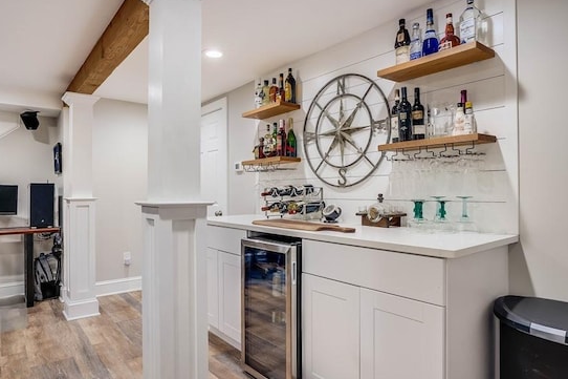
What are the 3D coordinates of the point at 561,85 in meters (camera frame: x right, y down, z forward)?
(1.26, -0.47, 1.69)

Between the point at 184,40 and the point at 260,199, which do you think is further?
the point at 260,199

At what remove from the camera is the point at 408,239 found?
1638 millimetres

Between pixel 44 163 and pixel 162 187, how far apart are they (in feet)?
11.8

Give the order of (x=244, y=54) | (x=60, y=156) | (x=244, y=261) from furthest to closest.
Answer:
(x=60, y=156), (x=244, y=54), (x=244, y=261)

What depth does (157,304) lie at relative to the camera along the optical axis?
1518mm

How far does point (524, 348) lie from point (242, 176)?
105 inches

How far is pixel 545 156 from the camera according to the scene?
1.72 m

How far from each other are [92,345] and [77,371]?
1.35ft

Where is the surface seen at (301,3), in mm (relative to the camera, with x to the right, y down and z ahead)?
(97, -1048, 2087)

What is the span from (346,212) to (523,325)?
4.38 ft

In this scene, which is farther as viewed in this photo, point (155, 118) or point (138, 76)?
point (138, 76)

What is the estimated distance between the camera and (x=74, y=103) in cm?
342

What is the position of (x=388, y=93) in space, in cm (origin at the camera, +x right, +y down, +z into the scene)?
(66, -60, 233)

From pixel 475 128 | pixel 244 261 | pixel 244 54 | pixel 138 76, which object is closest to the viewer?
pixel 475 128

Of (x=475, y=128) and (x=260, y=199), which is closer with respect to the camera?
(x=475, y=128)

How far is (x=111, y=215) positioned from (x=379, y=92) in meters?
3.32

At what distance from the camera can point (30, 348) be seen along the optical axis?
2666 millimetres

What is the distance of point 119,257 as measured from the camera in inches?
166

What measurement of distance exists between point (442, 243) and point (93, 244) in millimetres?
3236

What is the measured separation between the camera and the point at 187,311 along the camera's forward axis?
1602mm

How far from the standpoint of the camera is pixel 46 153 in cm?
429

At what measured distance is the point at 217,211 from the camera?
12.5 ft
